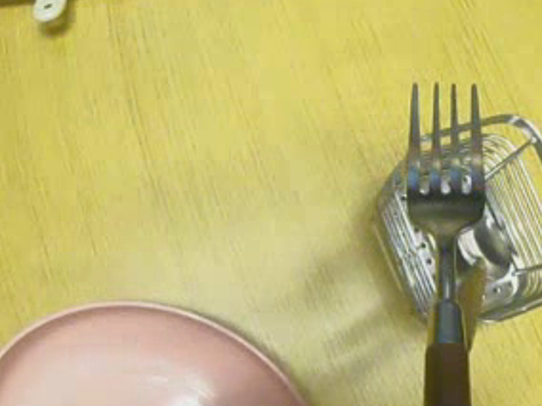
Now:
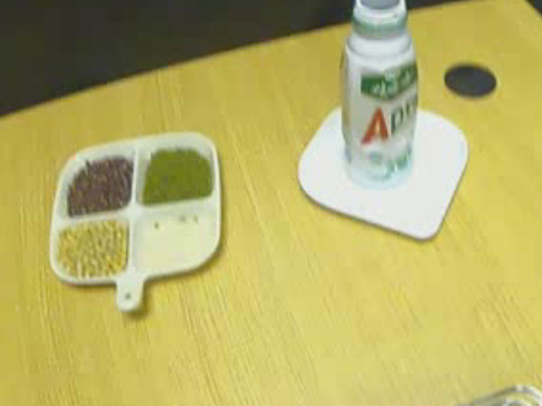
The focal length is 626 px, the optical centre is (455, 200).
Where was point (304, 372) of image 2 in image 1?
[243, 99]
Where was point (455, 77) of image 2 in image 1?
out of view
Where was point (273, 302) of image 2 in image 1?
[215, 21]
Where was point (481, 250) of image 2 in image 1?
out of view
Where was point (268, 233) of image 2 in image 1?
out of view
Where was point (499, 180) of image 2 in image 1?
out of view
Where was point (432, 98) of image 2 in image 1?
out of view
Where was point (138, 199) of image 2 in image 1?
out of view
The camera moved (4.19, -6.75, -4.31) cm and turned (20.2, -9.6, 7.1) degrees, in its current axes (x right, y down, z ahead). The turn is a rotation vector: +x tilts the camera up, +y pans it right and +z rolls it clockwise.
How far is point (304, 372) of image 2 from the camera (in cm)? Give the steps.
In image 1: (243, 99)
Lens distortion: too large to triangulate
Depth ≈ 42.9 cm
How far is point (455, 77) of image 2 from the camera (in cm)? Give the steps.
In image 1: out of view, so can't triangulate
Depth ≈ 70.7 cm
